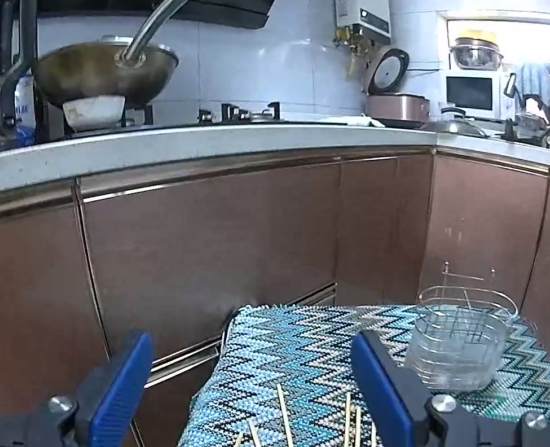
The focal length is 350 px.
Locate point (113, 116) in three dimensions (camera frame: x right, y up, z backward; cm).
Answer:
(-27.0, 18.5, -52.4)

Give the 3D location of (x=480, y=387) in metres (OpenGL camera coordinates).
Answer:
(0.301, -0.229, -0.395)

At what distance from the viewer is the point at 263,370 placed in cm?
48.3

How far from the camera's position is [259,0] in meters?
1.044

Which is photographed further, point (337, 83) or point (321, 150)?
point (337, 83)

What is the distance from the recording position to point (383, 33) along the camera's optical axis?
60.50 inches

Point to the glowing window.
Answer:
[502, 26]

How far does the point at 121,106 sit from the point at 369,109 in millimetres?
1362

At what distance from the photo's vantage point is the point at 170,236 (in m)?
0.515

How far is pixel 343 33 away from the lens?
58.00 inches

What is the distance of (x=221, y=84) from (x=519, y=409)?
123.0 cm

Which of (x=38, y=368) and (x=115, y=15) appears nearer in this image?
(x=38, y=368)

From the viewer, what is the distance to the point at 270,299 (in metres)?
0.706

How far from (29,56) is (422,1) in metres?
1.912

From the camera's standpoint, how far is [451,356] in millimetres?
395

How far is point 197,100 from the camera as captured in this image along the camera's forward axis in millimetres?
1107

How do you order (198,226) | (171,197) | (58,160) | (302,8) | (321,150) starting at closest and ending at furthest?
1. (58,160)
2. (171,197)
3. (198,226)
4. (321,150)
5. (302,8)

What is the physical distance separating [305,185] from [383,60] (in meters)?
1.202
